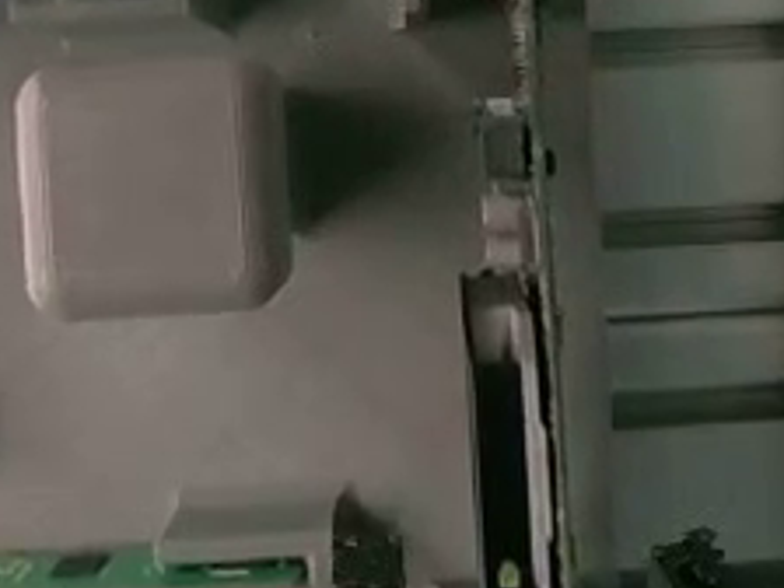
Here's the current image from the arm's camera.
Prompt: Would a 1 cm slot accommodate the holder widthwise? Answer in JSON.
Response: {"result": false}

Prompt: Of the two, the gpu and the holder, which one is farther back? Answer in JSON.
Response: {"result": "gpu"}

